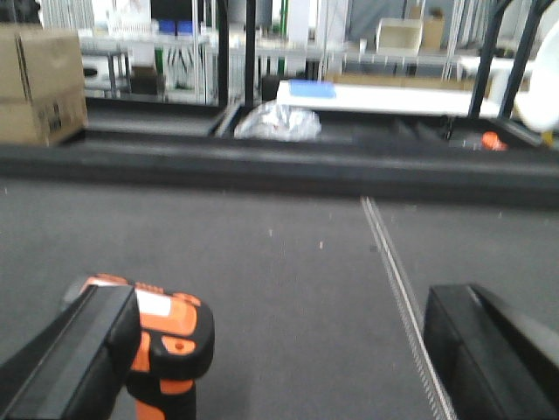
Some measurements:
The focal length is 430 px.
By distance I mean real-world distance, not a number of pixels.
The direct distance between the spot at (51, 51) and the spot at (49, 388) works out to 42 inches.
Of the pair the spot at (51, 51) and the spot at (341, 154), the one farther out is the spot at (341, 154).
The spot at (333, 262) has a depth from the camera of 27 inches.
In the real scene, the spot at (541, 346) and the spot at (333, 262) are separated by 24 inches, point to point.
The camera sees the spot at (162, 402) at a depth of 13 inches.
The scene depth at the spot at (49, 388) is 3 inches.
